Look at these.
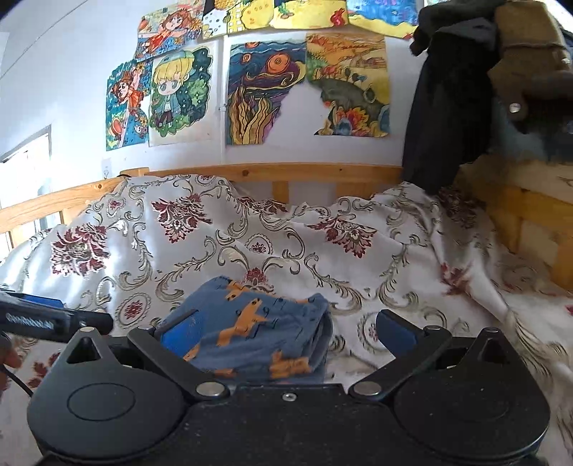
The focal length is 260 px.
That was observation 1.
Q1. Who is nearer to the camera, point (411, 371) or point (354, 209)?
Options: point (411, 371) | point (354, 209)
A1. point (411, 371)

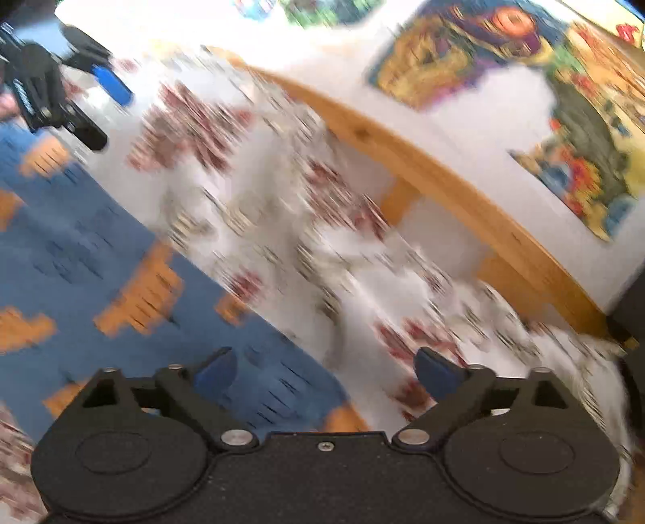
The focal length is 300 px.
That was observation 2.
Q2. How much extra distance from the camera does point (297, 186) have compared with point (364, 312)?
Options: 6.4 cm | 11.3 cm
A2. 6.4 cm

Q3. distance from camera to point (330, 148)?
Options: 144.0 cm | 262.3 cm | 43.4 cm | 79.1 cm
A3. 43.4 cm

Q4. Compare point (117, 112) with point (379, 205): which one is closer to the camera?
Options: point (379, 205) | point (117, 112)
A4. point (117, 112)

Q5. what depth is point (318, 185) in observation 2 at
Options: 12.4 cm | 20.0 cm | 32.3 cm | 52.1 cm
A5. 32.3 cm

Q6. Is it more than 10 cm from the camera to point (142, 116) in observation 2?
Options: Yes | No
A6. Yes

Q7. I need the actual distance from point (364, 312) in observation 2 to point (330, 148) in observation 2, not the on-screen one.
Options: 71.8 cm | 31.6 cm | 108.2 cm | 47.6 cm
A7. 31.6 cm

